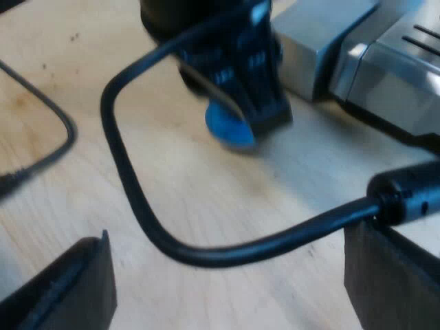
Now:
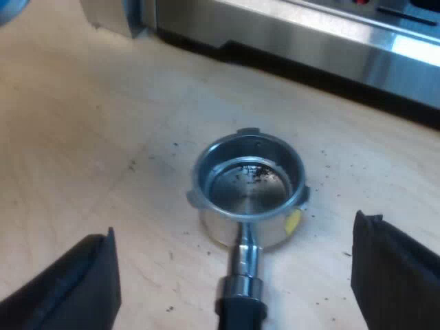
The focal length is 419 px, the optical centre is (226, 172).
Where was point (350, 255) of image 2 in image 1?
out of view
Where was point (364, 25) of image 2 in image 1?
out of view
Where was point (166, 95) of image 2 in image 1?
[347, 175]
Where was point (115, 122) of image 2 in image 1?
[294, 196]
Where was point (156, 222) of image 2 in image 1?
out of view
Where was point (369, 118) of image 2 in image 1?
out of view
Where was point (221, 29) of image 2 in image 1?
[423, 119]
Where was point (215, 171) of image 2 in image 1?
hidden
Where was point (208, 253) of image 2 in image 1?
out of view
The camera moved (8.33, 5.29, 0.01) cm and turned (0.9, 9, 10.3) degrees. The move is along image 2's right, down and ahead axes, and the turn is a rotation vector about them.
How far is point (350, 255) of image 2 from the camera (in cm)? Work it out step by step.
In image 1: out of view, so can't triangulate
Depth ~ 23.1 cm
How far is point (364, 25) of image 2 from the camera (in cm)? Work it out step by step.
In image 1: out of view, so can't triangulate
Depth ~ 25.9 cm
